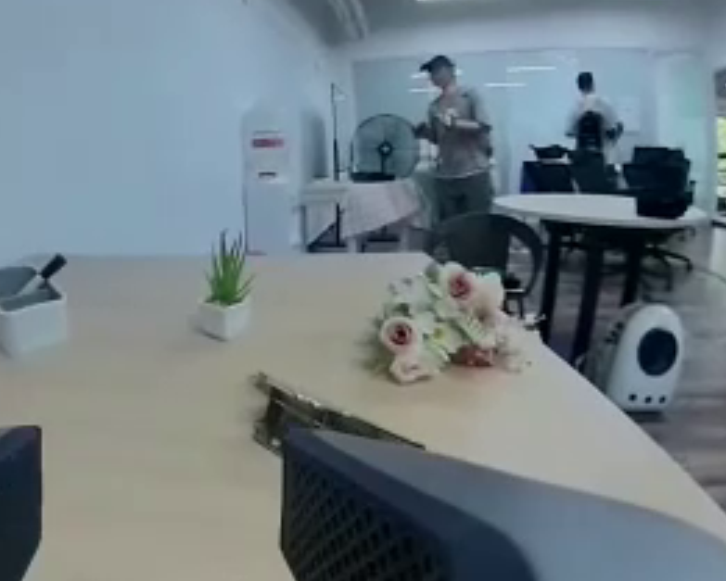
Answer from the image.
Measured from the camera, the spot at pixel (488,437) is 37.5 cm away.
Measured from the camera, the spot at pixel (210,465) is 29.8 cm away.
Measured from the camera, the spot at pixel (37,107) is 87.0 cm away.
